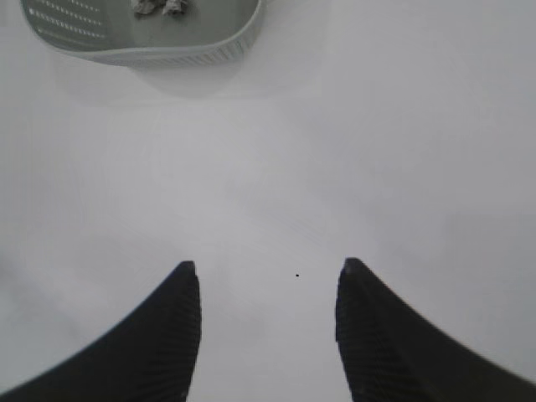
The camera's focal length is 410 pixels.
What is the distance that the fingertips are from the basket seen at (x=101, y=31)?
1) 129 mm 2) 277 mm 3) 594 mm 4) 1273 mm
Answer: 2
